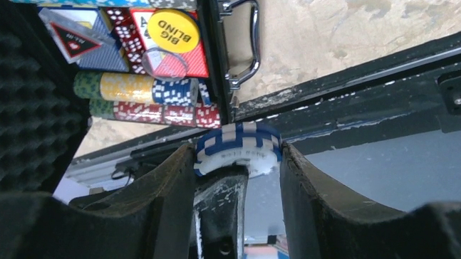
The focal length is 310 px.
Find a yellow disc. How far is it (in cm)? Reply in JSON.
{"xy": [173, 30], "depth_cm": 28.8}
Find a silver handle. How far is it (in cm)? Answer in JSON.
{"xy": [229, 3], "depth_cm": 27.0}
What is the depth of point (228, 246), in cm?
17.9
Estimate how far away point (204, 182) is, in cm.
14.1
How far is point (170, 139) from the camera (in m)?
0.55
